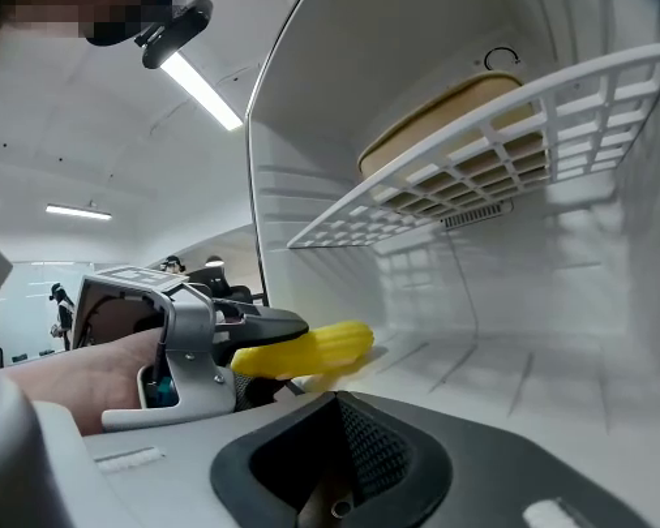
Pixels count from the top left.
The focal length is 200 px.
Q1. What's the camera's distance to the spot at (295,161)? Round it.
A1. 12 inches.

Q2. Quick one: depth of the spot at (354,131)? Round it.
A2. 14 inches.

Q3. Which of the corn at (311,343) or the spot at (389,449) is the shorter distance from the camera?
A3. The spot at (389,449).

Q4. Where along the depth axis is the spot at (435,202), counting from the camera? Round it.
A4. 7 inches.

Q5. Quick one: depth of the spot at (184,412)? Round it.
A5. 3 inches.

